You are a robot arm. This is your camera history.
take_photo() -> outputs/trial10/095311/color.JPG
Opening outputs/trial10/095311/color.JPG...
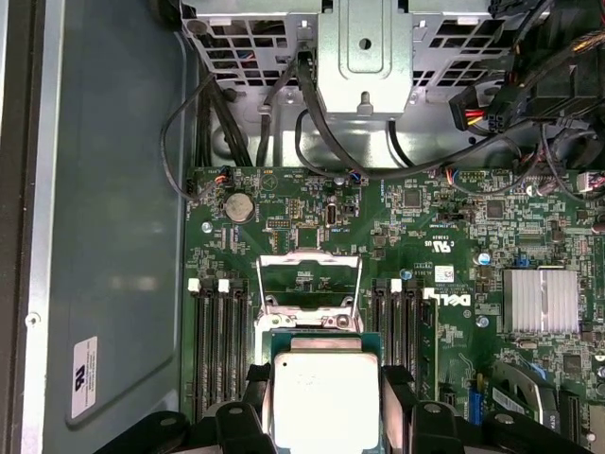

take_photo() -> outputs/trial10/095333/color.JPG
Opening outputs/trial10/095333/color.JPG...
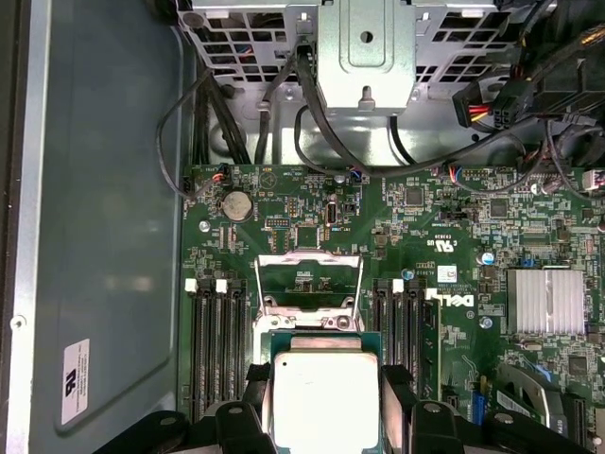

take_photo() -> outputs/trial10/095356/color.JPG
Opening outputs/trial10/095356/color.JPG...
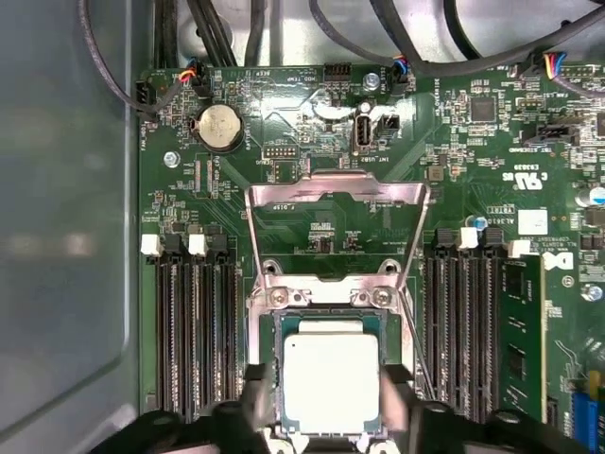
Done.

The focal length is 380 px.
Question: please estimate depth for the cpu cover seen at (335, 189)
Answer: About 173 mm from the camera.

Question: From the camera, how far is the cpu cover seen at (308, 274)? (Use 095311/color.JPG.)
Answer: The camera is 265 mm from the cpu cover seen at (308, 274).

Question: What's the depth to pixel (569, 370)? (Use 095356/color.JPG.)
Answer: Somewhere near 171 mm.

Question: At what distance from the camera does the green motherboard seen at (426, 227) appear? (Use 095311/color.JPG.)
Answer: It's 264 mm away.

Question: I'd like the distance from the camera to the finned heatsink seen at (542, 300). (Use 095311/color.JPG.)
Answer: The camera is 246 mm from the finned heatsink seen at (542, 300).

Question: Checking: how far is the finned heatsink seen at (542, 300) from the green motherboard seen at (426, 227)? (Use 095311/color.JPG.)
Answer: Estimated: 89 mm.

